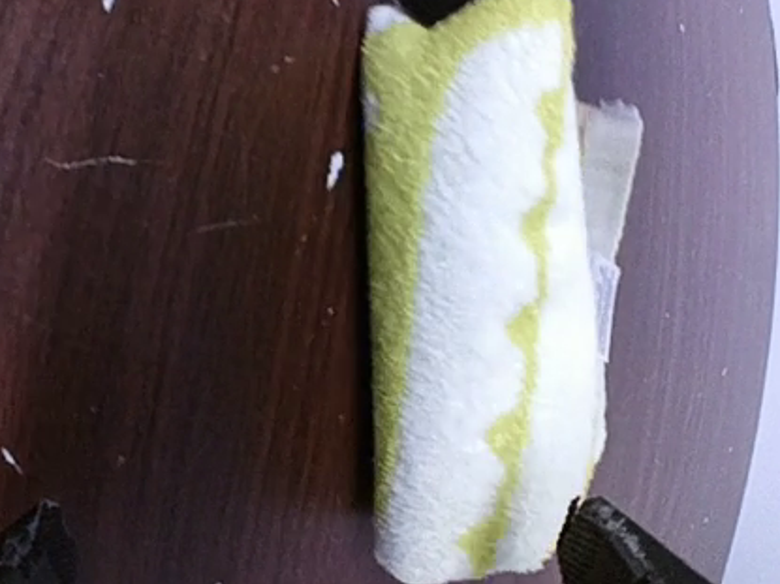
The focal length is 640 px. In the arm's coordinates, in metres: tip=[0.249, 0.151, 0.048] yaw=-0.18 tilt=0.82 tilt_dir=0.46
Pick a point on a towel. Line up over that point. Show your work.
Towel: pixel (485, 322)
Going straight down, the gripper lands at: (191, 475)
Offset right in the picture: about 0.043 m
Offset up in the picture: about 0.031 m
Picture right, in the arm's axes = (cos(yaw), sin(yaw)) = (cos(-0.18), sin(-0.18)) = (0.984, -0.179)
Picture up, in the arm's axes = (-sin(yaw), cos(yaw)) = (0.179, 0.984)
Move = offset right * picture right + offset up * picture up = 0.043 * (0.984, -0.179) + 0.031 * (0.179, 0.984) = (0.048, 0.023) m
Target = tip + move = (0.249, 0.151) + (0.048, 0.023) = (0.297, 0.174) m
Length of the move = sqrt(0.048^2 + 0.023^2) = 0.053 m
Lined up to begin with (within 0.02 m)? 0.053 >= 0.02, so no
